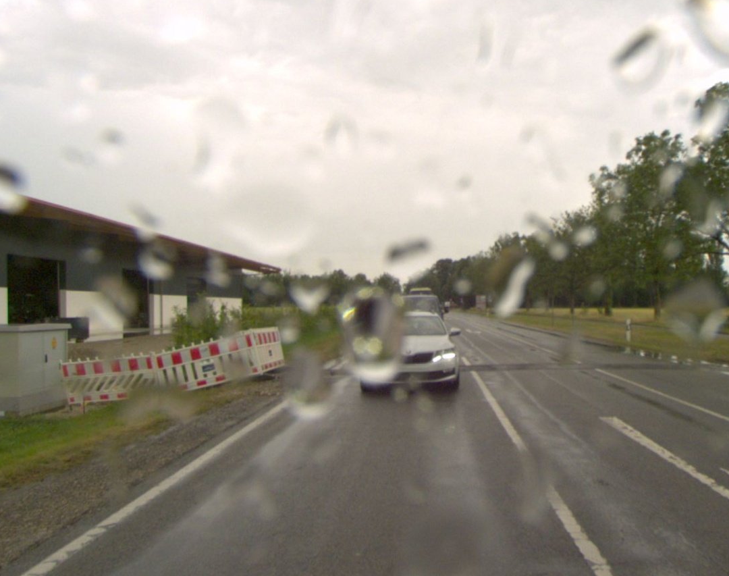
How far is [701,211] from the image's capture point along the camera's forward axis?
29.1 m

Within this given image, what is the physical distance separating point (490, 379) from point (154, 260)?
49.4 m

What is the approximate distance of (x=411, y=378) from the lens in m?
10.2

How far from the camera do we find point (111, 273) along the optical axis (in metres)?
49.6

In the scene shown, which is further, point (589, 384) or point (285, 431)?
point (589, 384)

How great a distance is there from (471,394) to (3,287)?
34461 millimetres

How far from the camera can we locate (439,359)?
10.6 metres

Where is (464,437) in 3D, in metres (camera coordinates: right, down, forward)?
(1.30, 1.86, 7.46)

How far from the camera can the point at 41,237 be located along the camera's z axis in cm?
4114

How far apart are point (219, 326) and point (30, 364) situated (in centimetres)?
862

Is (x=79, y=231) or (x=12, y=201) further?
(x=79, y=231)

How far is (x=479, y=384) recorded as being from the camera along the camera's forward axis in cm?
1216

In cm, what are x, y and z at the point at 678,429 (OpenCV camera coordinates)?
(406, 182, 739)

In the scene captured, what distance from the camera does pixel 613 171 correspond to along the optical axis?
32029 mm

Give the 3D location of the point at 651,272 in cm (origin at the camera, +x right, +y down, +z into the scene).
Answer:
(2141, -111, 4325)

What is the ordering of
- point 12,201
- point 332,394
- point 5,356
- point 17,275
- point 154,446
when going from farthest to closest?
1. point 17,275
2. point 12,201
3. point 5,356
4. point 332,394
5. point 154,446

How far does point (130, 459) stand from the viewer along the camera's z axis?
25.1 ft

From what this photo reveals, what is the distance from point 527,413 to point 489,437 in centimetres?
167

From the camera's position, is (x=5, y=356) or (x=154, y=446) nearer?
(x=154, y=446)

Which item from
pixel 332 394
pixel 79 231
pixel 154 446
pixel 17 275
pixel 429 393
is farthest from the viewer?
pixel 17 275

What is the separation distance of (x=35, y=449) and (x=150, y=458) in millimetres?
3688

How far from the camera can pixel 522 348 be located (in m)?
20.8

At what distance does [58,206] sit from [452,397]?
29107 mm
